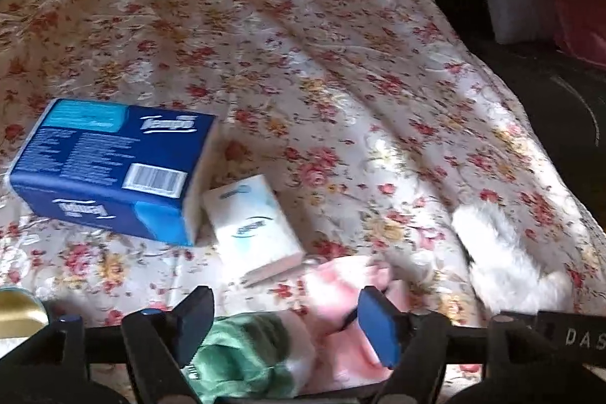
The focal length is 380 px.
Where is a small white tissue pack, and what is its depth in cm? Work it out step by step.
Position in the image: (253, 228)
Endpoints: (235, 181), (269, 277)
Size in the image = sqrt((269 - 235)^2 + (277 - 181)^2) = 102 px
Real size ≈ 7.5 cm
Distance = focal length * real size / size in the image = 380 * 7.5 / 102 = 27.9 cm
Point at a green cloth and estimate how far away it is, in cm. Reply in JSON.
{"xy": [246, 361], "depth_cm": 18.0}
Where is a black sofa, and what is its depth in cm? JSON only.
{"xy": [587, 105], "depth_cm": 56.4}
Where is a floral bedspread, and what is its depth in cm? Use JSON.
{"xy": [285, 29], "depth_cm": 48.5}
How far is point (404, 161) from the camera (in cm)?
32.3
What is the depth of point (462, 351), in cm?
8.5
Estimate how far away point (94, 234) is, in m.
0.27
